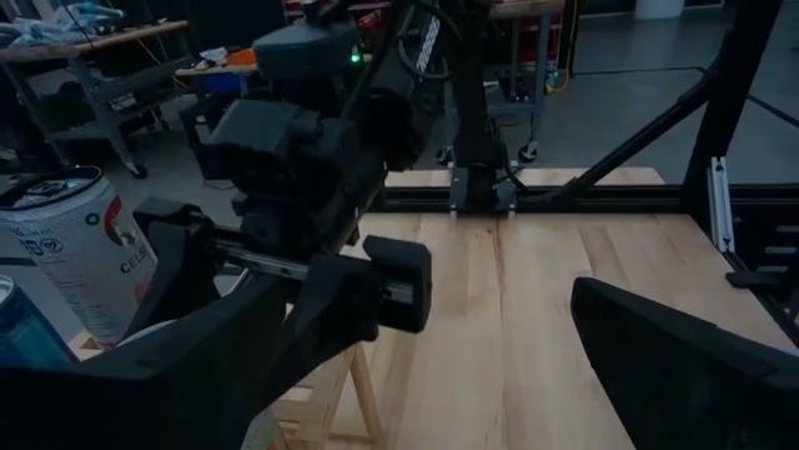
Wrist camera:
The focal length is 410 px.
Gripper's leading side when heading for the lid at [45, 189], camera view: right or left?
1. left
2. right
1. left
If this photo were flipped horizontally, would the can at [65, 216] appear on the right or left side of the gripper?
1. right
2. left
1. right
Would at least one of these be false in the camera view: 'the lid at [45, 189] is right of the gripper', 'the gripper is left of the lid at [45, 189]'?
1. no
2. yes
2. yes
